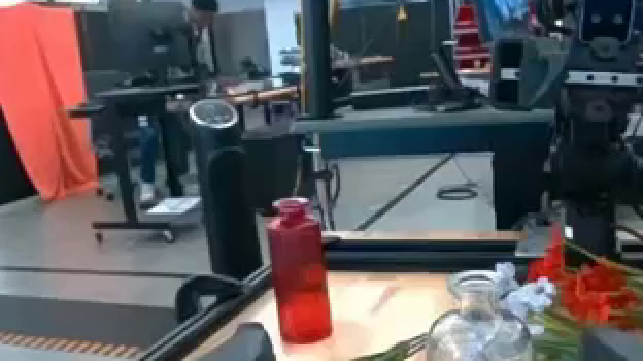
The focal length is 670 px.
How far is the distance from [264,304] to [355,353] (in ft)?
0.576

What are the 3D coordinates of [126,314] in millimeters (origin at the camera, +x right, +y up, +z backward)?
(-911, -635, -3170)

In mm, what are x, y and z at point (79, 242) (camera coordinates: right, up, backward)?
(-1616, -423, -4579)

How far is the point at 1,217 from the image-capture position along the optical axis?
547.4cm

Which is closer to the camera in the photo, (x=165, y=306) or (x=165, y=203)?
(x=165, y=306)

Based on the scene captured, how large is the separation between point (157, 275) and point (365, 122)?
2.802 metres

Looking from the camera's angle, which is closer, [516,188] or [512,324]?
[512,324]

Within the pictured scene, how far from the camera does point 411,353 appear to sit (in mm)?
530

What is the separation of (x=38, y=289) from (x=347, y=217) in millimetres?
1841

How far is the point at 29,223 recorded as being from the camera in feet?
17.065

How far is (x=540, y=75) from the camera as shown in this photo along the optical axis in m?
0.559

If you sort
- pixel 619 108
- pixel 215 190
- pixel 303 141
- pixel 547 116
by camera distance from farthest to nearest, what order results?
pixel 215 190 → pixel 303 141 → pixel 547 116 → pixel 619 108

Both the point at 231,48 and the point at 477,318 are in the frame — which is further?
the point at 231,48

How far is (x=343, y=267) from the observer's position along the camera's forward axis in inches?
32.74

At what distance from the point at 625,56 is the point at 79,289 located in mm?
3493

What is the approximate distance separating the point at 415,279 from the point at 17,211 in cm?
554.4

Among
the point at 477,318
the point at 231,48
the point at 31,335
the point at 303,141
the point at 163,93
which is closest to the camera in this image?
the point at 477,318

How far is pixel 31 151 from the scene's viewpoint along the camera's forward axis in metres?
5.547

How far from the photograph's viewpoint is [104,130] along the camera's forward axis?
4794 mm

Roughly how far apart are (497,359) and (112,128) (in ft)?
14.710

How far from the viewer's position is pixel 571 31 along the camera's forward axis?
599 millimetres

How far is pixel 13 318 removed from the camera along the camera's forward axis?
3.299 m

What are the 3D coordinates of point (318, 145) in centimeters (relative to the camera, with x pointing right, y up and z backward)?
(-0.3, 6.0, -119.4)
